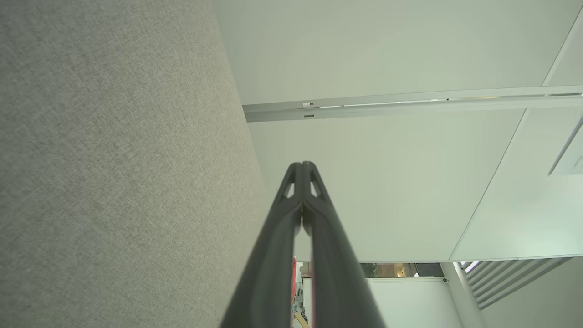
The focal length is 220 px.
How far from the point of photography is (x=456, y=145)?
76.3cm

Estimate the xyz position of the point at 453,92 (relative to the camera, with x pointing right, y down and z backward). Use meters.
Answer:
(0.498, -0.200, -0.664)

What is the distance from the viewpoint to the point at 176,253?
219mm

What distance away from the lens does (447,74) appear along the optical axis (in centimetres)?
64.0

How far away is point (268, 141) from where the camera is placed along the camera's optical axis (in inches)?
33.83

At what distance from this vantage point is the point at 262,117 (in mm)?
802

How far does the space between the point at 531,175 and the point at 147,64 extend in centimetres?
121.1

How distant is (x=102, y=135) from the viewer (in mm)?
148

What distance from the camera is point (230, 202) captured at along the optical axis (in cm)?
33.8

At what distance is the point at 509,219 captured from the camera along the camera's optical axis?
94.3 cm

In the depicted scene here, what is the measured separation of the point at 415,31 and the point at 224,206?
0.656 meters

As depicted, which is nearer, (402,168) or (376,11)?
(376,11)

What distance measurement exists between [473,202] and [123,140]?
1.180 m

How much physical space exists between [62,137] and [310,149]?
0.767m

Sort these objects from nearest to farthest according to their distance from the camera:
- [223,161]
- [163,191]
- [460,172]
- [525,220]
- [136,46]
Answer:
[136,46], [163,191], [223,161], [460,172], [525,220]

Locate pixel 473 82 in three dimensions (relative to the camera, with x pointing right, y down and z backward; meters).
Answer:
(0.547, -0.225, -0.643)

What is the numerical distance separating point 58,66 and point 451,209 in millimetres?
1207

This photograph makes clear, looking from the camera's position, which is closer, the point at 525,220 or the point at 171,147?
the point at 171,147

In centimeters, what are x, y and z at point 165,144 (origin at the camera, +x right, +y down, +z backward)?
(-11.7, -1.2, -20.6)

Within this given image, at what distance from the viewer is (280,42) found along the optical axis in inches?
25.17

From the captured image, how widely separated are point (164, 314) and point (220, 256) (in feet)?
0.346

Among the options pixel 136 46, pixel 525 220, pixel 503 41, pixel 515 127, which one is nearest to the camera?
pixel 136 46

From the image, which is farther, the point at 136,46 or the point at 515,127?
the point at 515,127
